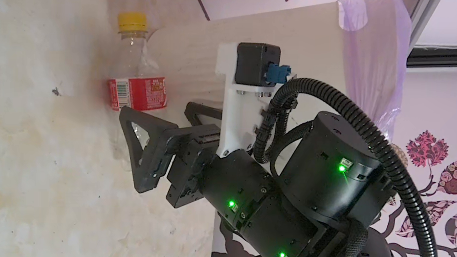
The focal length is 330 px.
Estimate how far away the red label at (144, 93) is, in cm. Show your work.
Physical size ≈ 5.9 cm
Endpoints: (110, 95), (165, 93)
Size in pixels = sqrt((165 - 110)^2 + (95 - 93)^2) = 55 px
Depth = focal length * physical size / size in pixels = 330 * 5.9 / 55 = 35.4 cm
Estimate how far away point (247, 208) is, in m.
0.27
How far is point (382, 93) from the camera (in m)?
0.32
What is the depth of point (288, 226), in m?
0.26
